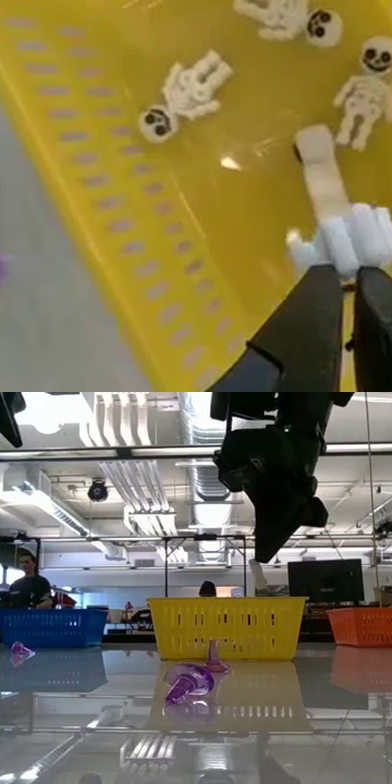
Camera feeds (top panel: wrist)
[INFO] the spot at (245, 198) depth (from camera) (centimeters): 20.5
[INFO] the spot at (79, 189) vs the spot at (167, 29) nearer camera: spot at (79, 189)
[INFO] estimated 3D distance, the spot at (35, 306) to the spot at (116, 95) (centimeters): 8.2
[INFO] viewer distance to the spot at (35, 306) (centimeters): 23.3
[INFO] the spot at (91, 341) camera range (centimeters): 22.9
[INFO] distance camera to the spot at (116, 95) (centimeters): 20.7
